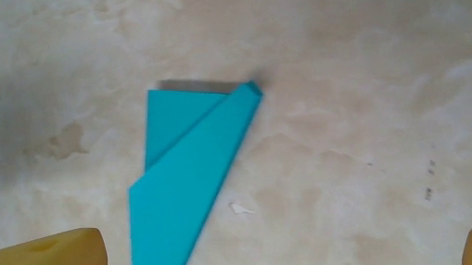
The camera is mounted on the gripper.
Distance from the claw tips to the pointed teal-blue paper plane is estimated at 14.8cm.
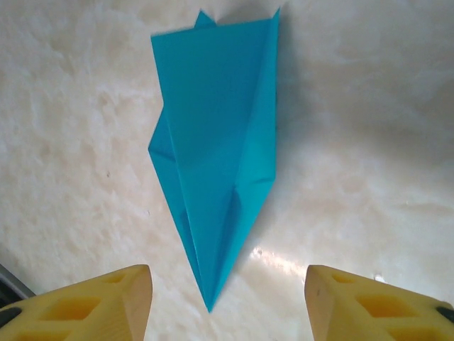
Distance from the claw tips to the paper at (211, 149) is estimated at 8.4cm.
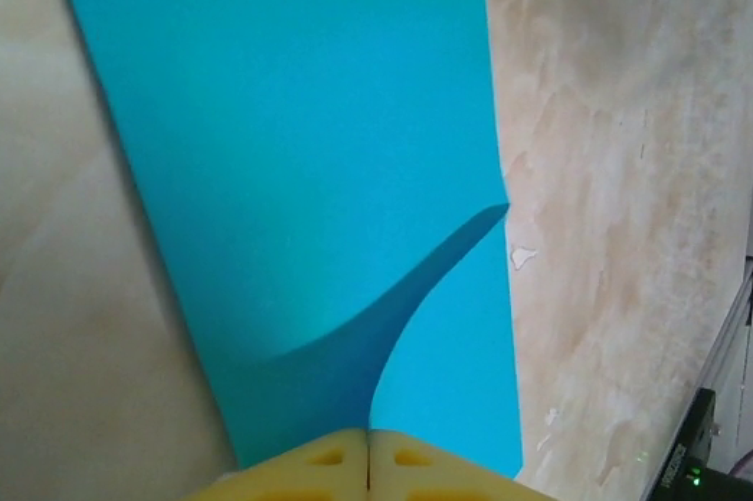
Distance from the claw tips to the paper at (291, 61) is estimated at 6.7cm.
